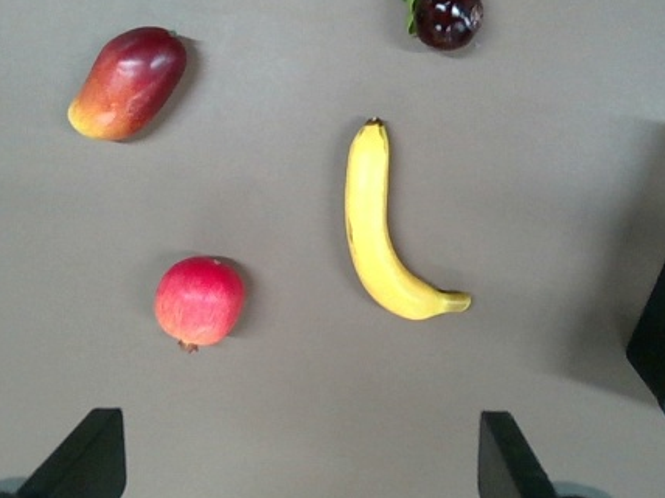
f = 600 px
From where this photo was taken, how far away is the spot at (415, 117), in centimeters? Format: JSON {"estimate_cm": 53.7}
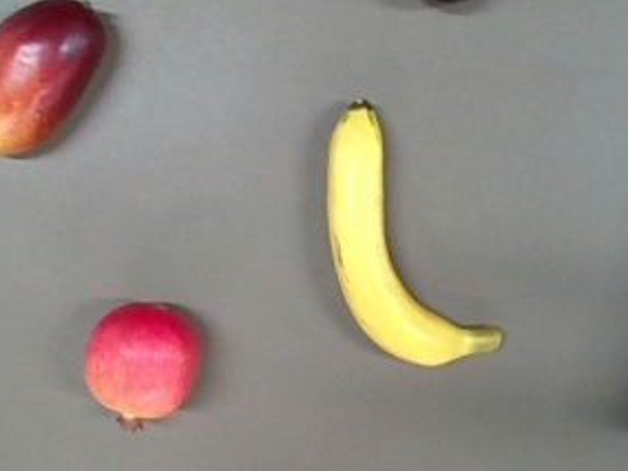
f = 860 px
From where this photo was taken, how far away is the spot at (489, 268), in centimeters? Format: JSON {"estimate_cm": 60.6}
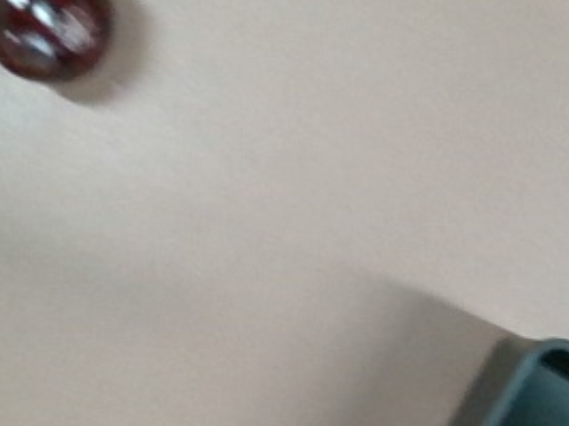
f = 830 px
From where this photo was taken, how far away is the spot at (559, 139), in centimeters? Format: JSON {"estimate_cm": 40.2}
